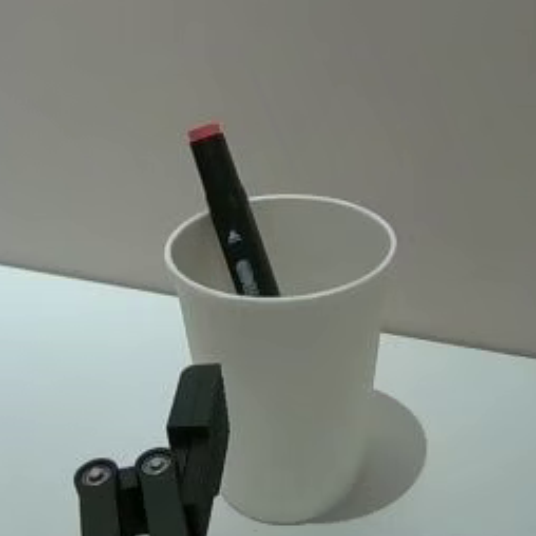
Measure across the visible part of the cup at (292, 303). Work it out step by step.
Real size: about 12.7 cm
Edge pixels: (266, 196), (341, 497)
Apparent size = sqrt((341 - 266)^2 + (497 - 196)^2) = 310 px
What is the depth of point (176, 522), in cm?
13.5
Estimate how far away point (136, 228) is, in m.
0.491
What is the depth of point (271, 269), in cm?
34.5
